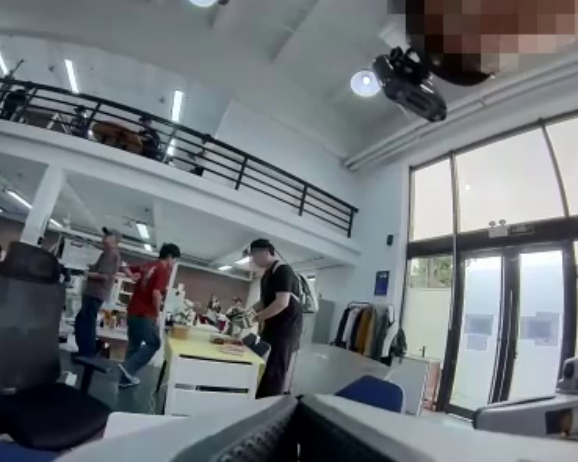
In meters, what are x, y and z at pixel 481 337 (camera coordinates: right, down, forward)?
(2.710, 1.364, 2.479)

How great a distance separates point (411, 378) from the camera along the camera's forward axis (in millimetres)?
2635

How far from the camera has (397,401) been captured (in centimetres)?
86.1

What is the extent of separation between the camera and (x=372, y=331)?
10.848 feet

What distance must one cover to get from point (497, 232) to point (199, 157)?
4790mm

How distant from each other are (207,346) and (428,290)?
3.503 metres

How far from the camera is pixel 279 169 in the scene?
4515 millimetres

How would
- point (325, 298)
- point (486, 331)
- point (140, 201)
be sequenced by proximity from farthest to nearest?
point (325, 298) > point (140, 201) > point (486, 331)

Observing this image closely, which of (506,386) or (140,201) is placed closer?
(506,386)

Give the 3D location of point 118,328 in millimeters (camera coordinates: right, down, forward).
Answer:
(-2570, 1323, 2880)

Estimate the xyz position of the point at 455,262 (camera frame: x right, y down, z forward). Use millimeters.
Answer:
(2583, 392, 3191)

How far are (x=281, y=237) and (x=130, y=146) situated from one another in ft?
9.722

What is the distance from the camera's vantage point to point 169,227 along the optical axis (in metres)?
4.878

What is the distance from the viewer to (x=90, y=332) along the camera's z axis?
2093 millimetres

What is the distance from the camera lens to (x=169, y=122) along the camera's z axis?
367.0cm

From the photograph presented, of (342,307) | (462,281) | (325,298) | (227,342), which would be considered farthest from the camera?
(325,298)

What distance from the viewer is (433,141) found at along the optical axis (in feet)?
13.718

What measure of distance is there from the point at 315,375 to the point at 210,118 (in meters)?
5.942

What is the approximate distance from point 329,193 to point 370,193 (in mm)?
934

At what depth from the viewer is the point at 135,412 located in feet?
4.901

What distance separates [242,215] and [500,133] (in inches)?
183.87

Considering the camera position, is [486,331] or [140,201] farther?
[140,201]

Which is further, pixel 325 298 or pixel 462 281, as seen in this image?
pixel 325 298
